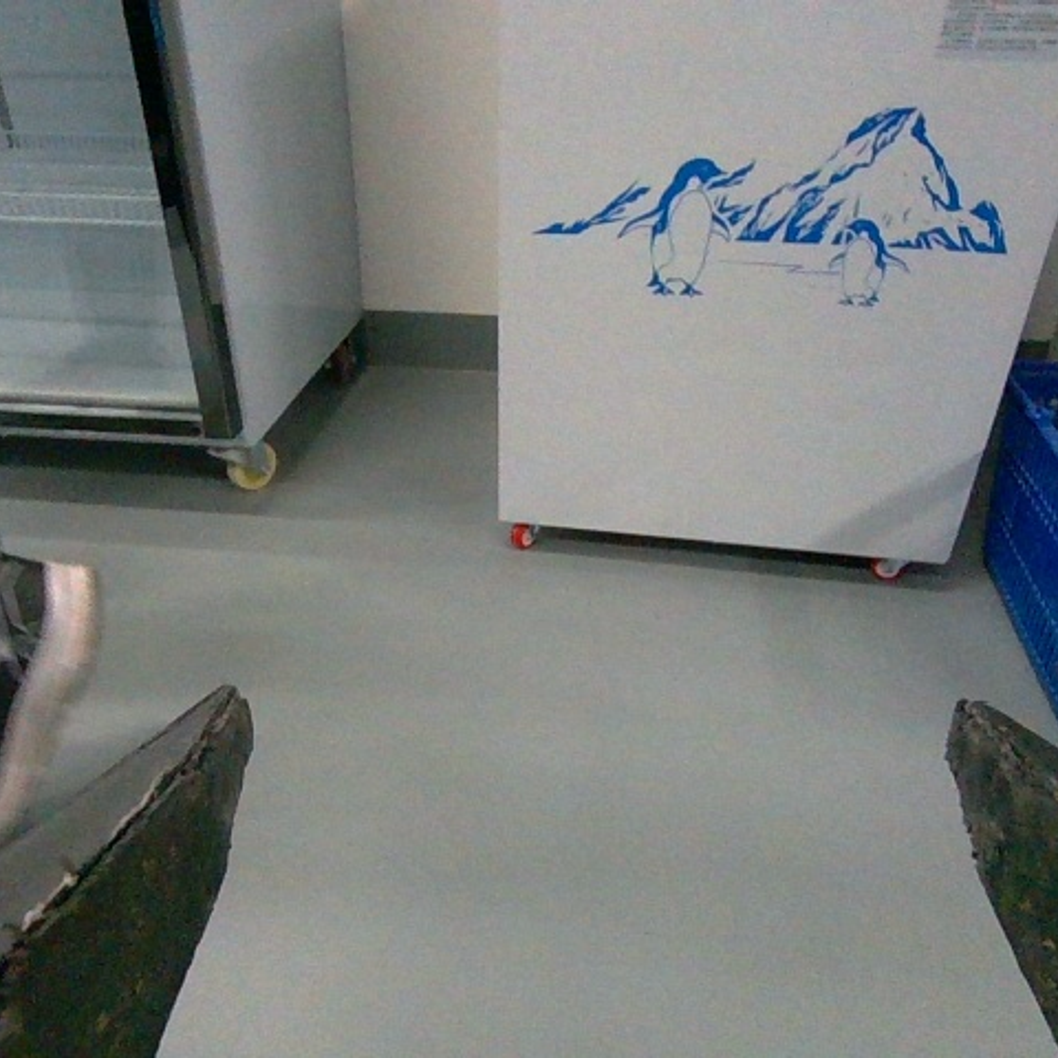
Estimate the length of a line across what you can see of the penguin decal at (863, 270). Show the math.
True size ~ 6.2 cm
Endpoints: (840, 238), (879, 292)
Size in the image = sqrt((879 - 840)**2 + (292 - 238)**2) = 67 px
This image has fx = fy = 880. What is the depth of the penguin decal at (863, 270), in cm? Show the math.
Depth = focal length * true size / size in the image = 880 * 6.2 / 67 = 81.4 cm
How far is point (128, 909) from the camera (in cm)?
7.4
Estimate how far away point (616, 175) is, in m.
0.803
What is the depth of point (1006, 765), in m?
0.089
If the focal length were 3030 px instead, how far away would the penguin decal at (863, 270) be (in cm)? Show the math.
Depth = focal length * true size / size in the image = 3030 * 6.2 / 67 = 280.4 cm
